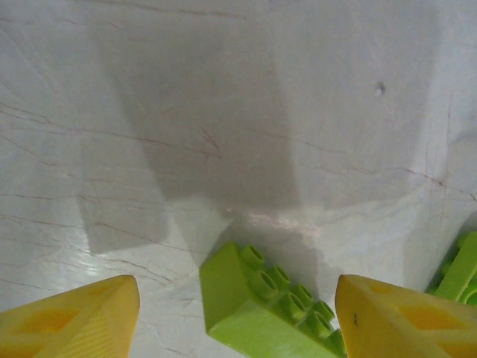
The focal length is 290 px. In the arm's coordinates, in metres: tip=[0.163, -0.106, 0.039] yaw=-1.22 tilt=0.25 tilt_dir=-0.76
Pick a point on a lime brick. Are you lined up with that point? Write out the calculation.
Lime brick: at (261, 306)
Spot straight below the gripper: (236, 290)
Gap right in the picture ≈ 0.006 m
Gap up in the picture ≈ -0.003 m
Picture right, in the arm's axes = (cos(yaw), sin(yaw)) = (cos(-1.22), sin(-1.22)) = (0.344, -0.939)
Picture up, in the arm's axes = (-sin(yaw), cos(yaw)) = (0.939, 0.344)
Move = gap right · picture right + gap up · picture up = 0.006 · (0.344, -0.939) + (-0.003) · (0.939, 0.344) = (-0.001, -0.007) m
Goal = tip + move = (0.163, -0.106) + (-0.001, -0.007) = (0.162, -0.113) m
Length of the move = √((-0.001)² + (-0.007)²) = 0.007 m
Lined up (within 0.02 m)? 0.007 < 0.02, so yes
